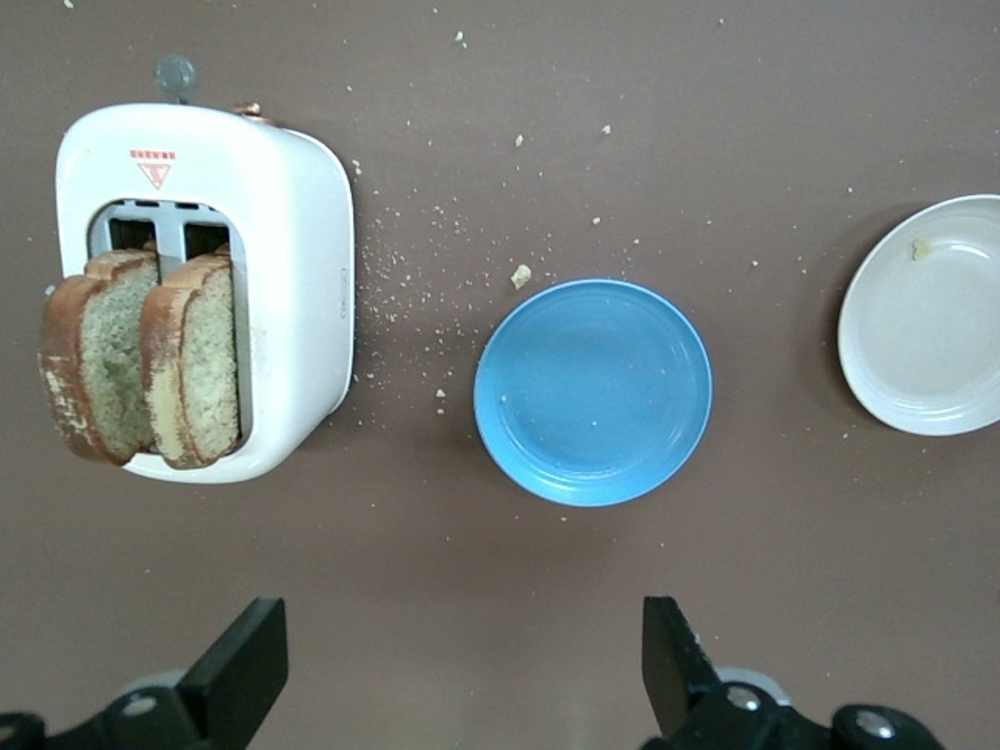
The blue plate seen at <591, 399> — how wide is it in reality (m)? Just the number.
0.198

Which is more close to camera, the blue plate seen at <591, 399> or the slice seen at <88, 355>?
slice

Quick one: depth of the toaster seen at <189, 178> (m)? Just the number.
0.325

